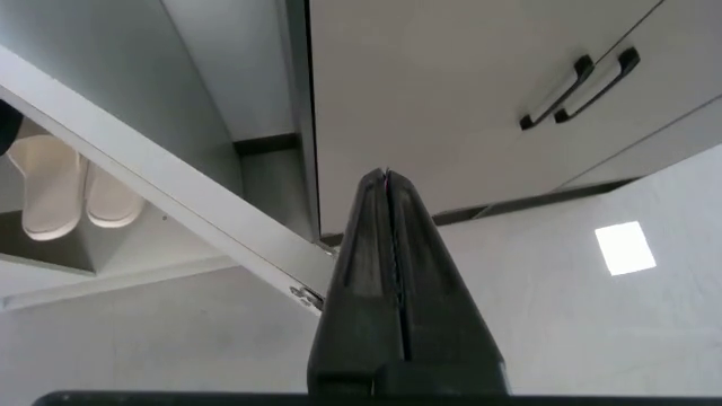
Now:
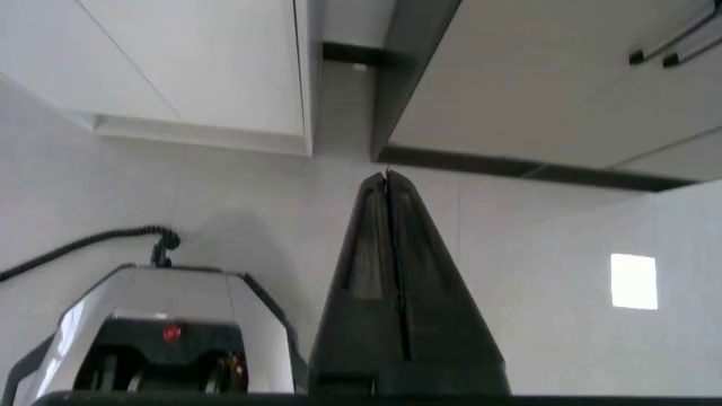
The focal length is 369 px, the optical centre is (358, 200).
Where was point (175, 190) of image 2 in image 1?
[112, 343]
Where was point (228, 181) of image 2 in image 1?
[168, 315]
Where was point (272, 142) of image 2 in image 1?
[206, 261]
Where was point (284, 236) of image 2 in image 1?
[243, 357]
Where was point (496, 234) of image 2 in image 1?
[464, 285]
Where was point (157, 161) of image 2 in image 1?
[85, 318]
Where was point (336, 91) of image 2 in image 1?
[262, 187]
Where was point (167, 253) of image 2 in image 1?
out of view
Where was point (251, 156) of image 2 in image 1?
[187, 281]
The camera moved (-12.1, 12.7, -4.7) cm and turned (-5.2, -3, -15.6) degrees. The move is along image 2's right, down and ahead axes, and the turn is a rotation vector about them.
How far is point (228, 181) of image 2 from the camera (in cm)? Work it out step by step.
In image 1: (168, 315)
Lens distortion: small
Corrected for the turn = (168, 315) rotated by (5.2, 3, 15.6) degrees = (176, 227)
Disparity in x = 176 - 228 = -52 px
Pixels from centre = 176 - 358 = -182 px
Depth = (focal length * move right - pixels from centre * move ahead) / disparity = (369 * (-12.1) - (-182) * (-4.7)) / (-52) = (-4464.9 - 855.4) / (-52) = -5320.3 / (-52) = 102.3 cm
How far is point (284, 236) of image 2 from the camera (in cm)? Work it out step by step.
In image 1: (243, 357)
Lens distortion: small
Corrected for the turn = (243, 357) rotated by (5.2, 3, 15.6) degrees = (235, 285)
Disparity in x = 235 - 284 = -49 px
Pixels from centre = 235 - 358 = -123 px
Depth = (focal length * move right - pixels from centre * move ahead) / disparity = (369 * (-12.1) - (-123) * (-4.7)) / (-49) = (-4464.9 - 578.1) / (-49) = -5043 / (-49) = 102.9 cm
